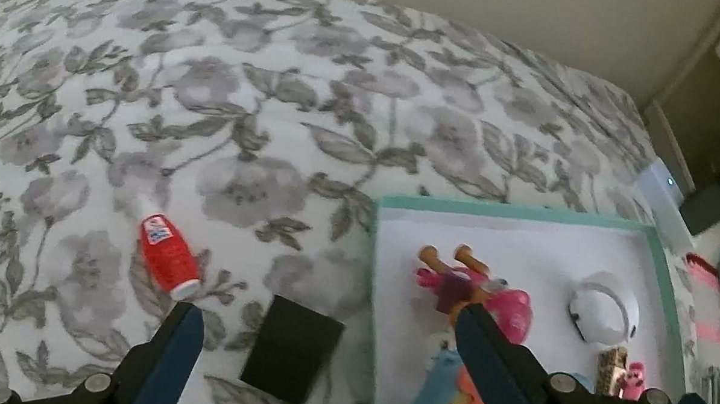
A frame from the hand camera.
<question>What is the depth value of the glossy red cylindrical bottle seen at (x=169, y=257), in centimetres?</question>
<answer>I'd estimate 20.5 cm.</answer>
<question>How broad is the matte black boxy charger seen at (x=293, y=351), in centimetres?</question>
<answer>I'd estimate 4.0 cm.</answer>
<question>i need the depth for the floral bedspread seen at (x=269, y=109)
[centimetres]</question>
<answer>Maybe 28.9 cm.</answer>
